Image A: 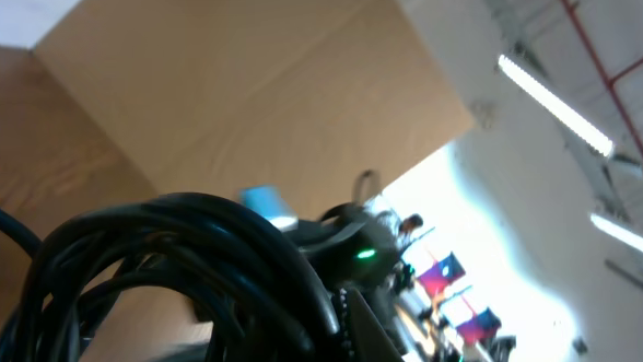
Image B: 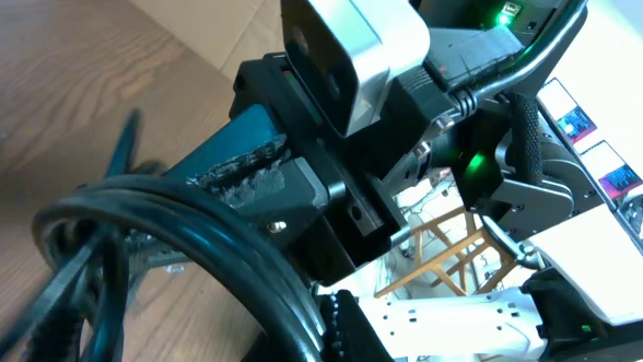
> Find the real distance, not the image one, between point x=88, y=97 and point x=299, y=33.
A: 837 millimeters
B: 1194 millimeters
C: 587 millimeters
C
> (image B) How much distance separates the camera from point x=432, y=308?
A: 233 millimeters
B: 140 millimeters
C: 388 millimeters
C
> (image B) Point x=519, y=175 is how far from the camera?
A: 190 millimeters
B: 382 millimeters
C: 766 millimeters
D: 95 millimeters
A
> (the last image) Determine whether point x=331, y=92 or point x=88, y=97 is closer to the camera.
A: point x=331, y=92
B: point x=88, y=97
A
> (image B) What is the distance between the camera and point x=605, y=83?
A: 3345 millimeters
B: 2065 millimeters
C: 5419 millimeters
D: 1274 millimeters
A
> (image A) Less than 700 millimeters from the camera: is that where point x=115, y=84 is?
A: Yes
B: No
B
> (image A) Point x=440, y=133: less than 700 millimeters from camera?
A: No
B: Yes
A
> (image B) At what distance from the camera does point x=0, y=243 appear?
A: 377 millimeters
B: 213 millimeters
A
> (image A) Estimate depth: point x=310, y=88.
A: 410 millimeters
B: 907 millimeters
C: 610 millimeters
B
